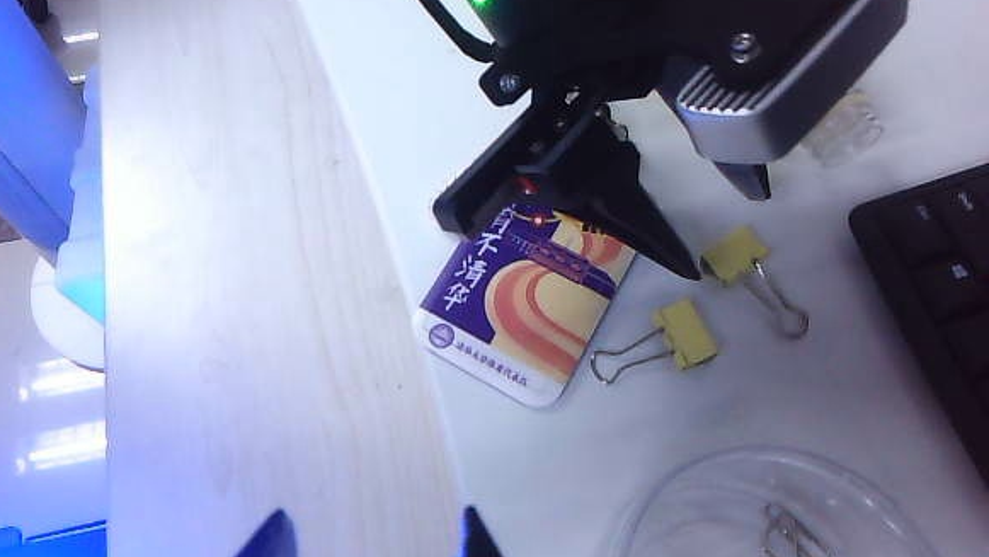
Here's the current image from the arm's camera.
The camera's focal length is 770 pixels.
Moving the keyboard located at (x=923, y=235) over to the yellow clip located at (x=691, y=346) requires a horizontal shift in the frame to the left.
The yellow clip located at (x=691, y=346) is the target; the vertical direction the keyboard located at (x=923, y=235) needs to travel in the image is down.
